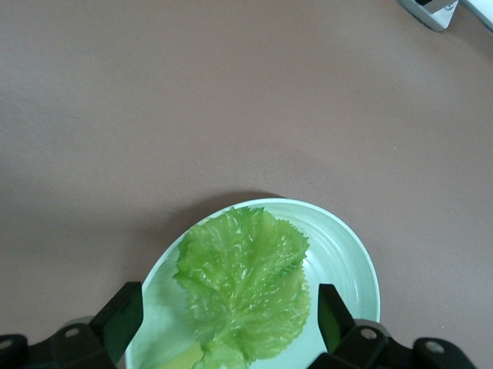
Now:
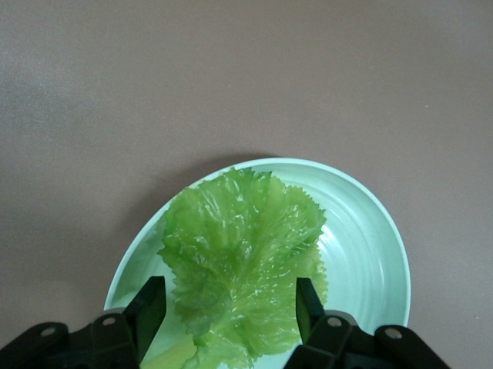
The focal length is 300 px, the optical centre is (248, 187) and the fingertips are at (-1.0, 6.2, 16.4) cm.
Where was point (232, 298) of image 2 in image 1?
[231, 312]
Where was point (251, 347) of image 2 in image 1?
[246, 352]
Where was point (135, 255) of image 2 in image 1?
[155, 278]
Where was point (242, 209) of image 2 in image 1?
[240, 240]
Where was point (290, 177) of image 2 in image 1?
[279, 211]
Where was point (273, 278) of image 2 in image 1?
[264, 295]
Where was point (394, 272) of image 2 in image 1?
[367, 290]
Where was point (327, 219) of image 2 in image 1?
[310, 244]
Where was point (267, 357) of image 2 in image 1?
[260, 361]
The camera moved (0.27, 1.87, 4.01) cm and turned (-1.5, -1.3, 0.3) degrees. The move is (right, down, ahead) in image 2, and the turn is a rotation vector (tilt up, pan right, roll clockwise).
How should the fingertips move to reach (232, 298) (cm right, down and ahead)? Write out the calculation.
Match in image 1: (231, 312)
Lens distortion: small
With the camera's turn undone = (231, 312) rotated by (1.5, 1.3, -0.3) degrees = (239, 303)
Disparity in x = 239 − 232 = 7 px, too small to triangulate
Estimated depth ≈ 14.4 cm
Right of the camera = (x − centre x) × depth ÷ focal length = (232 − 248) × 14.4 ÷ 300 = -0.8 cm
Down from the camera = (y − centre y) × depth ÷ focal length = (298 − 187) × 14.4 ÷ 300 = 5.3 cm
Offset = (right, down, depth) − fingertips = (-0.8, 5.3, 14.4) − (-1.0, 6.2, 16.4) = (0.2, -0.9, -2.0) cm
If I closed now, would that point be between the fingertips? maybe
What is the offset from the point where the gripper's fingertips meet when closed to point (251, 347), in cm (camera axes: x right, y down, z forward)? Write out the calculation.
Match in image 1: (246, 352)
Lens distortion: small
With the camera's turn undone = (246, 352) rotated by (1.5, 1.3, -0.3) degrees = (254, 342)
Disparity in y = 342 − 347 = -5 px, too small to triangulate
Estimated depth ≈ 14.7 cm
Right of the camera = (x − centre x) × depth ÷ focal length = (251 − 248) × 14.7 ÷ 300 = 0.1 cm
Down from the camera = (y − centre y) × depth ÷ focal length = (347 − 187) × 14.7 ÷ 300 = 7.8 cm
Offset = (right, down, depth) − fingertips = (0.1, 7.8, 14.7) − (-1.0, 6.2, 16.4) = (1.1, 1.6, -1.7) cm
If I closed now, would that point be between the fingertips? maybe
